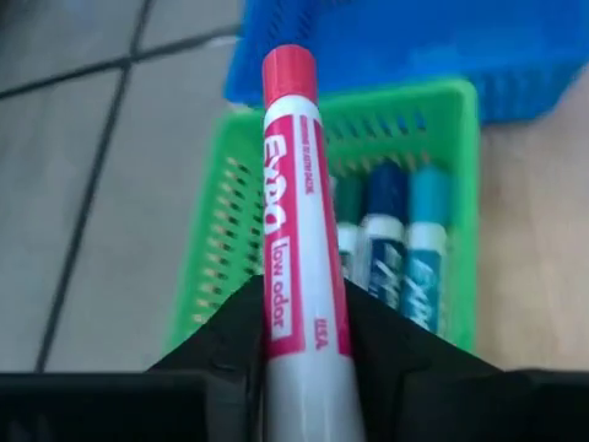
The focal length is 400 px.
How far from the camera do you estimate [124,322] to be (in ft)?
4.432

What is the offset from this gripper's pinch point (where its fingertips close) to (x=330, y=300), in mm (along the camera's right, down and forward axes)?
(6, -5, -31)

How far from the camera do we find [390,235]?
17.4cm

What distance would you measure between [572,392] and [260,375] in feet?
0.153

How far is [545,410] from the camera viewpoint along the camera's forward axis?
38 millimetres

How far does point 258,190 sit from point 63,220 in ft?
5.846

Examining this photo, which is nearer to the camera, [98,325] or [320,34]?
[320,34]

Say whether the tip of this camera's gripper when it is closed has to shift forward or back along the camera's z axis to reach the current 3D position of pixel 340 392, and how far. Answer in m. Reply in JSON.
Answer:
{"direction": "back", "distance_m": 0.040}

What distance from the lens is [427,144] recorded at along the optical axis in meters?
0.170

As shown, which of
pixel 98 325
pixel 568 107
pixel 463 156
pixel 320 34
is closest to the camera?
pixel 463 156

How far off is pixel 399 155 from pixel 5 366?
1.960 meters

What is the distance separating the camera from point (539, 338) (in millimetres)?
160

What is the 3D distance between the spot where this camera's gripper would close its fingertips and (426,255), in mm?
76

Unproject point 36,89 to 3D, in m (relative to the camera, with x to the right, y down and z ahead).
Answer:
(-1.492, -0.763, 2.172)

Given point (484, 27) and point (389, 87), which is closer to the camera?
point (389, 87)

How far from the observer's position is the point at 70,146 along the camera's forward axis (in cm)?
183.1

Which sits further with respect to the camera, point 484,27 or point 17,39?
point 17,39

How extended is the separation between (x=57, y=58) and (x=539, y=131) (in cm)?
263.3

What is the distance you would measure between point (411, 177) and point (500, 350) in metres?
0.079

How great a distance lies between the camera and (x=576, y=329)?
0.512 feet

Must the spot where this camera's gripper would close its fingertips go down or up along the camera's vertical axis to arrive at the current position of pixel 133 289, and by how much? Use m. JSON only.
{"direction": "down", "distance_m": 0.224}

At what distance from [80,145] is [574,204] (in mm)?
2012

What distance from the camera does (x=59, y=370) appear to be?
4.635 feet

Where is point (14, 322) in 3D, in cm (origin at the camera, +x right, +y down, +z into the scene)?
(-121.0, 43.7, 160.5)

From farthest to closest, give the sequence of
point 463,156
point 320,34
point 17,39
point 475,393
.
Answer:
point 17,39, point 320,34, point 463,156, point 475,393

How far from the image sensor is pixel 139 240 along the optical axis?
1443mm

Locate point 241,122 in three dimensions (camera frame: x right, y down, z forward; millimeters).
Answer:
(-26, -47, 187)
